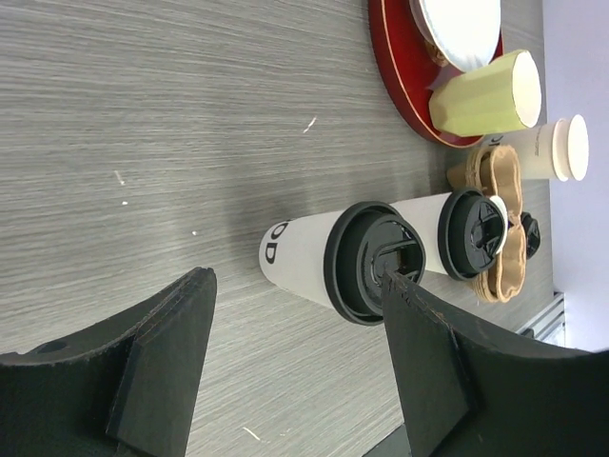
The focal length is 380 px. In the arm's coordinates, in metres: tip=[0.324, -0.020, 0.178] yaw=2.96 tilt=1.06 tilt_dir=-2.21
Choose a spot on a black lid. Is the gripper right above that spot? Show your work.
Black lid: at (472, 226)
Where the gripper would land: (161, 259)
Gap right in the image ≈ 0.237 m
Gap up in the image ≈ 0.025 m
Image right, in the arm's axes = (cos(yaw), sin(yaw)) = (cos(2.96), sin(2.96)) = (-0.984, 0.181)
Image up, in the arm's axes = (-sin(yaw), cos(yaw)) = (-0.181, -0.984)
Move = gap right · image right + gap up · image up = 0.237 · (-0.984, 0.181) + 0.025 · (-0.181, -0.984) = (-0.238, 0.018) m
Target = tip + move = (0.324, -0.020) + (-0.238, 0.018) = (0.086, -0.002) m
Distance to move = √((-0.238)² + 0.018²) = 0.239 m
Lined up (within 0.02 m)? 0.239 ≥ 0.02, so no
